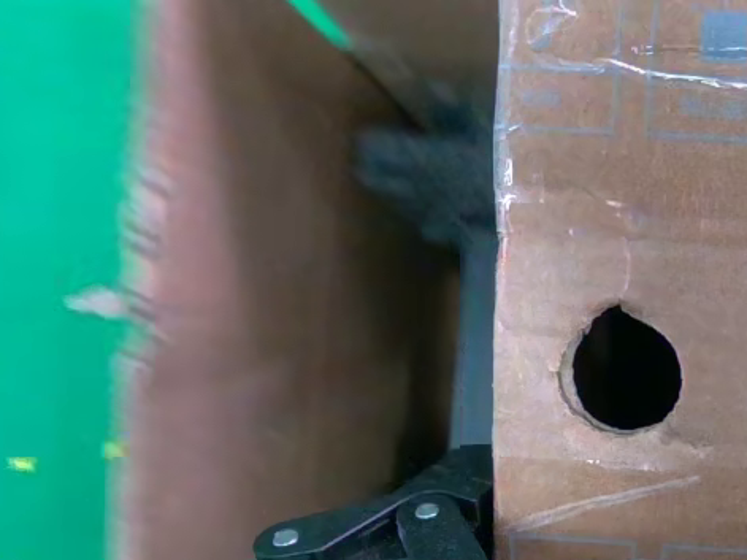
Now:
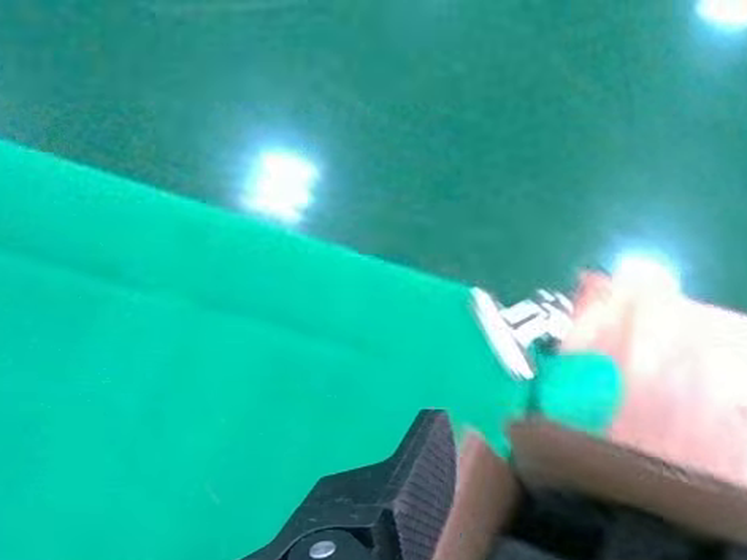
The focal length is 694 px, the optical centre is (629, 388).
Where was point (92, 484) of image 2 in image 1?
[10, 216]
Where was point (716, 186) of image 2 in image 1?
out of view
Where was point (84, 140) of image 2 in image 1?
out of view
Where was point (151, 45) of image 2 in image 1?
out of view
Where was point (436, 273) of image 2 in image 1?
out of view
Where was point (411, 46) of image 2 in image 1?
out of view
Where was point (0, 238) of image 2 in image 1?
out of view
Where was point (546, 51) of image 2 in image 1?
out of view
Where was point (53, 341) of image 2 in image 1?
out of view
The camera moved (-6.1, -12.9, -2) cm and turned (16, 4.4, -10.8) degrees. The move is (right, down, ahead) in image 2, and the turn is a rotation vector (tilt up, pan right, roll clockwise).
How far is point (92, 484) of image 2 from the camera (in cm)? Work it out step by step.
Same point in image 1: (10, 216)
Lens distortion: too large to triangulate
Depth by eye ~ 45.9 cm
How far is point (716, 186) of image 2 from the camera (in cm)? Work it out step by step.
Same point in image 1: out of view, so can't triangulate
Depth by eye ~ 53.5 cm
